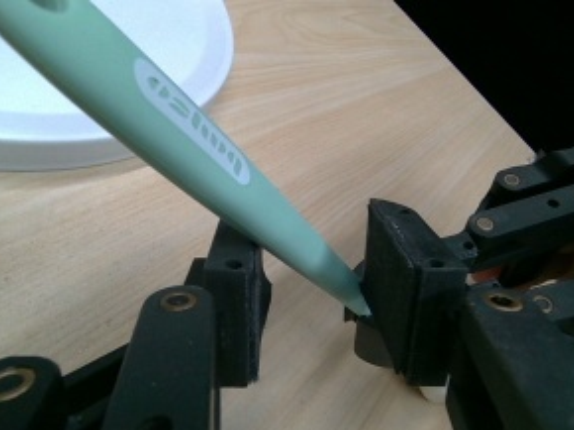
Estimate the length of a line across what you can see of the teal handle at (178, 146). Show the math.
True span: about 1.1 cm
Edge pixels: (158, 169), (206, 117)
Span in pixels = sqrt((206 - 158)^2 + (169 - 117)^2) = 71 px
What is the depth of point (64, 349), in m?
0.107
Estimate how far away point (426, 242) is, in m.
0.085
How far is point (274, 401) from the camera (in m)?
0.131
